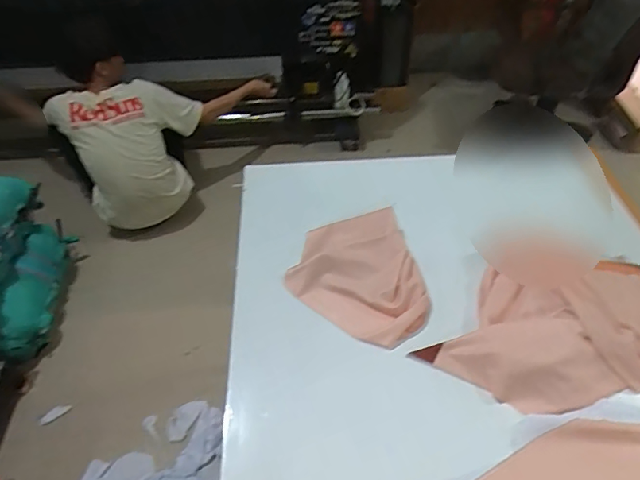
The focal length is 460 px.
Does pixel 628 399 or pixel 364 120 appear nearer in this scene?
pixel 628 399

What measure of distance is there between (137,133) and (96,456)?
121.1cm

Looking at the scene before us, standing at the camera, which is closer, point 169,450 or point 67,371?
point 169,450

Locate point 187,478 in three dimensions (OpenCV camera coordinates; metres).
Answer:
(-0.383, 0.690, 1.322)

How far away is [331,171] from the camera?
1043 mm

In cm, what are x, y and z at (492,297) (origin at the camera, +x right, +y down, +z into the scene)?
(27.8, 9.3, 73.6)

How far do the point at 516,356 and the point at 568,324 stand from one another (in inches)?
3.58

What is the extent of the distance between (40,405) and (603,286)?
167.5 cm

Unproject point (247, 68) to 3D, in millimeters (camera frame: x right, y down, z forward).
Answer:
(-322, -763, 2037)

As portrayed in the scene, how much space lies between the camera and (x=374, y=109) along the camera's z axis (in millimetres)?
2105

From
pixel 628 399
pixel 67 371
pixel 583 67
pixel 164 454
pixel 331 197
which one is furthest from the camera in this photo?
pixel 583 67

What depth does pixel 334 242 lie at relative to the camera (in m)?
0.83

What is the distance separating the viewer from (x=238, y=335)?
29.84 inches

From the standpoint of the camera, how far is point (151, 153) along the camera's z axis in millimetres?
1887

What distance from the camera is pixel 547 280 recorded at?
0.72 metres

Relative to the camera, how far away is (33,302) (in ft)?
5.44

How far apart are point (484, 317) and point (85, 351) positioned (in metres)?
1.53

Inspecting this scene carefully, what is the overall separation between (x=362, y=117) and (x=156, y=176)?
0.95 metres

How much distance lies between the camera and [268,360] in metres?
0.73

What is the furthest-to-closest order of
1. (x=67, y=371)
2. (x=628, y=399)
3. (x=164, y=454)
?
(x=67, y=371), (x=164, y=454), (x=628, y=399)

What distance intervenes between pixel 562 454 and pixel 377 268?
37.2cm

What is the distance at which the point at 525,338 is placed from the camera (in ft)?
2.19

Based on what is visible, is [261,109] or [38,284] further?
[261,109]
